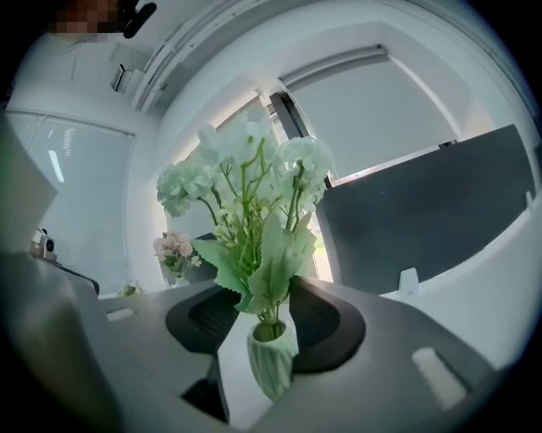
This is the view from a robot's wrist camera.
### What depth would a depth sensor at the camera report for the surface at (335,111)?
approx. 16.6 in

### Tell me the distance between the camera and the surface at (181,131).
approx. 26.9 in

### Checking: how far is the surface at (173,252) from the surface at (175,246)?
approx. 0.8 in

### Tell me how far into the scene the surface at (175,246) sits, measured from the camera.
approx. 12.2 in

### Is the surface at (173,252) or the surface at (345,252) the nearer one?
the surface at (345,252)

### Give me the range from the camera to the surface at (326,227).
approx. 9.2 in

